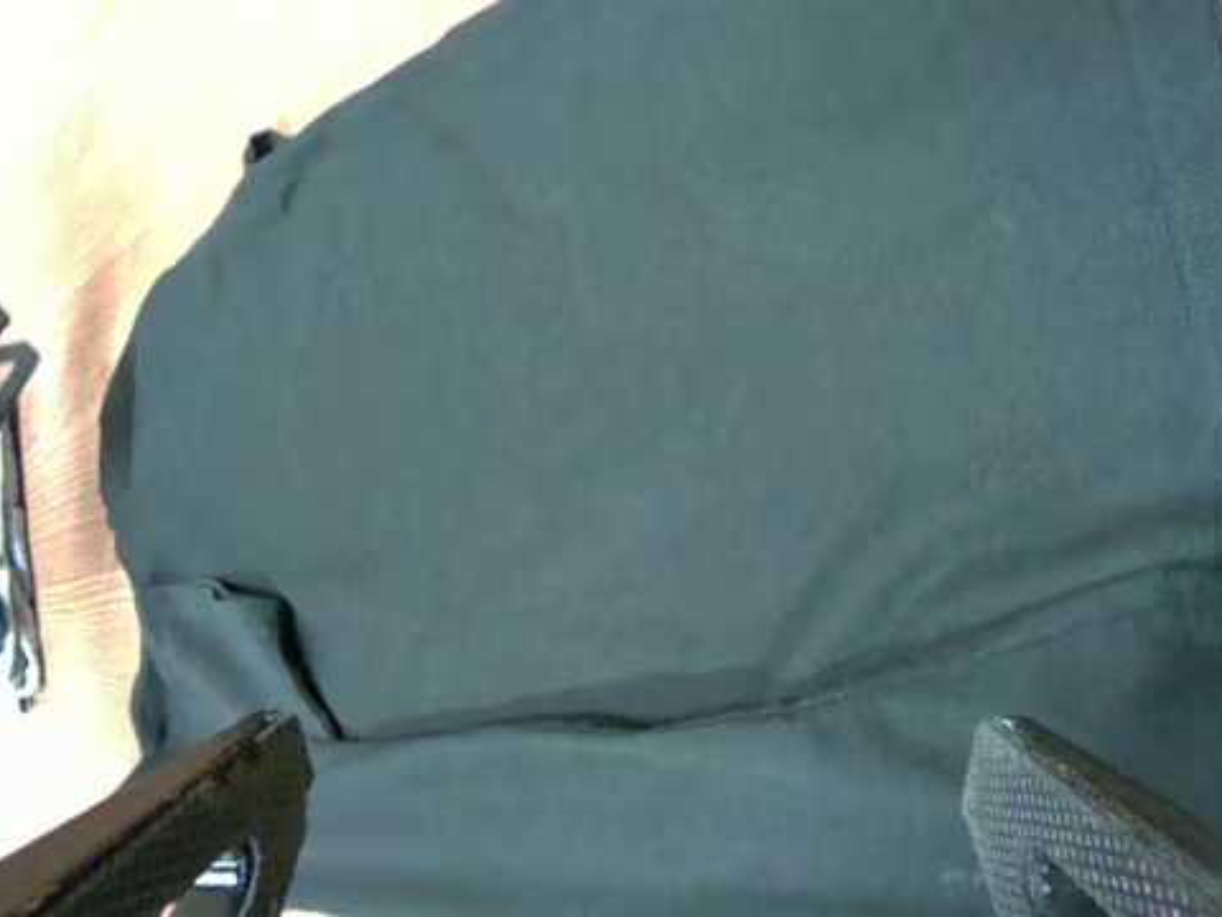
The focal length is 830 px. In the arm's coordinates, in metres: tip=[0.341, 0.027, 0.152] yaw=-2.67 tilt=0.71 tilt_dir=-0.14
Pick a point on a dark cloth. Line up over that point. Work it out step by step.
Dark cloth: pixel (703, 419)
Spot straight below the gripper: (979, 562)
Error right in the picture ≈ -0.089 m
Error up in the picture ≈ 0.039 m
Picture right, in the arm's axes = (cos(yaw), sin(yaw)) = (cos(-2.67), sin(-2.67)) = (-0.891, -0.454)
Picture up, in the arm's axes = (-sin(yaw), cos(yaw)) = (0.454, -0.891)
Move = error right × picture right + error up × picture up = -0.089 × (-0.891, -0.454) + 0.039 × (0.454, -0.891) = (0.097, 0.006) m
Target = tip + move = (0.341, 0.027) + (0.097, 0.006) = (0.438, 0.033) m
Length of the move = √(0.097² + 0.006²) = 0.097 m
Lined up already (within 0.02 m)? 0.097 ≥ 0.02, so no
